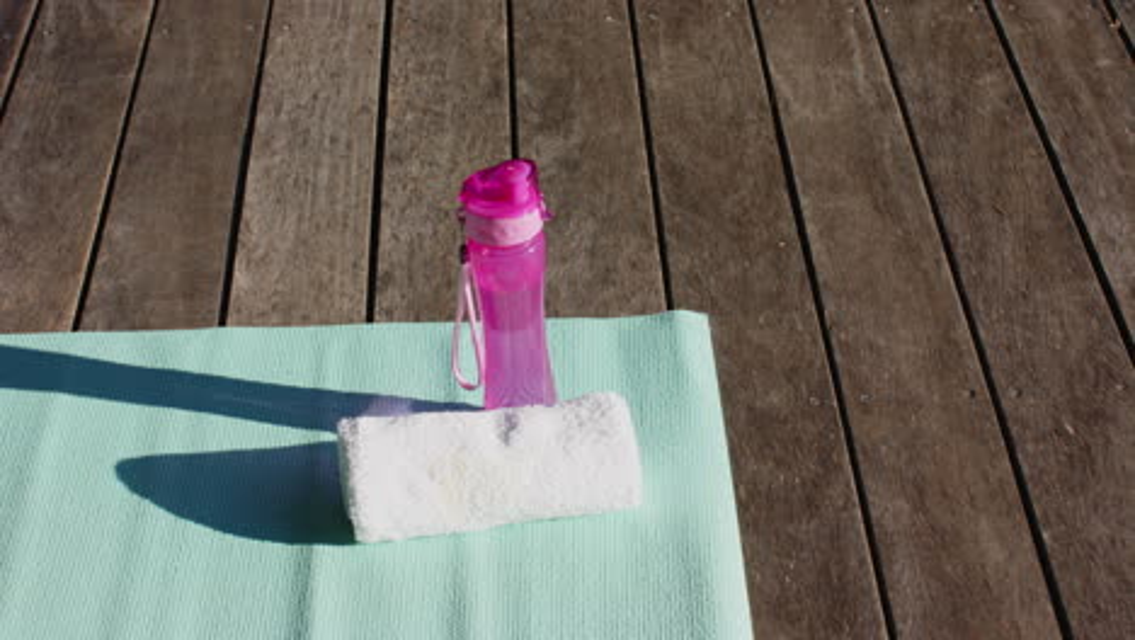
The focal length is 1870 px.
What's the minimum gripper opening that fits around the pink water bottle at (505, 284)?
approx. 0.07 m
I'd like to know the width of the pink bottle cap at (503, 204).
approx. 0.07 m
Width across the bottle body at (512, 323), please.
approx. 0.05 m
Would the white bottle strap loop at (474, 326) make it through a 0.036 m-wide passage? Return a boolean.
true
Bigger object, the white rolled towel at (488, 466) or the white bottle strap loop at (474, 326)? answer pls
the white rolled towel
